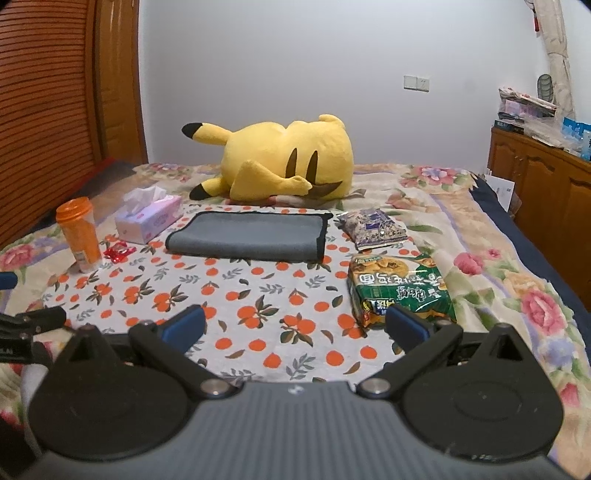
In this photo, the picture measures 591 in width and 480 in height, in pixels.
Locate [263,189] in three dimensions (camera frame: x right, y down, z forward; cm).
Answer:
(-8.5, -13.4, 69.4)

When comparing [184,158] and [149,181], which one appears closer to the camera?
[149,181]

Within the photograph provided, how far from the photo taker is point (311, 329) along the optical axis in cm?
33.2

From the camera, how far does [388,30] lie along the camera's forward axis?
49.90 inches

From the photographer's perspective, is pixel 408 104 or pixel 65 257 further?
pixel 408 104

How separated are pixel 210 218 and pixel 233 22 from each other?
63.51 inches

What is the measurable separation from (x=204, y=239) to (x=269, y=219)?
6.47 inches

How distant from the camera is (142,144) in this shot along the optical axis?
1.795 m

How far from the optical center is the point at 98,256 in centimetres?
43.6

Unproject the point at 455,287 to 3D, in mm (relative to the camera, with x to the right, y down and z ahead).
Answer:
(265, 76, 399)

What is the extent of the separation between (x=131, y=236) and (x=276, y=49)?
5.074 feet

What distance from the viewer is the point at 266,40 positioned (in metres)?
1.411

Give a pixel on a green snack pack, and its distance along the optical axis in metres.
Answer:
(400, 291), 0.338 metres

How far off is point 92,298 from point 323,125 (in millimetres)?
689

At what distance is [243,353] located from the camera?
0.973ft

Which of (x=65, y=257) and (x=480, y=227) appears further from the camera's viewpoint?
(x=480, y=227)

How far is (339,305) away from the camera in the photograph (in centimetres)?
36.8

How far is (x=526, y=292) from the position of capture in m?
0.385

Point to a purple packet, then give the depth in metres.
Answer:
(373, 227), 0.527 metres

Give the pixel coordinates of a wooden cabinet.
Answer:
[546,184]
